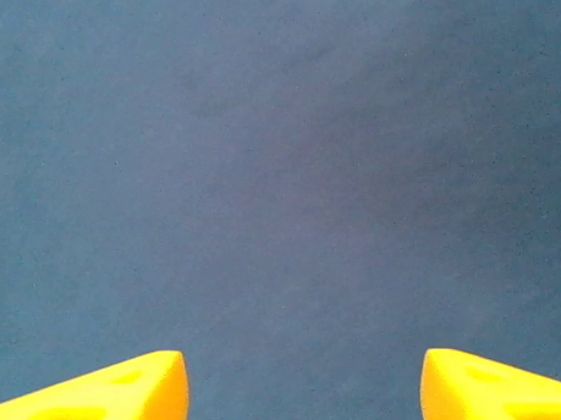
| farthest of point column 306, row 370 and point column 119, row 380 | Point column 306, row 370 |
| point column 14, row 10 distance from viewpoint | 0.294 m |
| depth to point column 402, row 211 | 0.177 m |
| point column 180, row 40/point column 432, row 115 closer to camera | Point column 432, row 115 |
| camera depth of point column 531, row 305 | 0.155 m |
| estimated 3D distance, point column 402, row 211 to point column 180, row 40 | 0.139 m |
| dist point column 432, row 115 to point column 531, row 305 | 0.075 m |
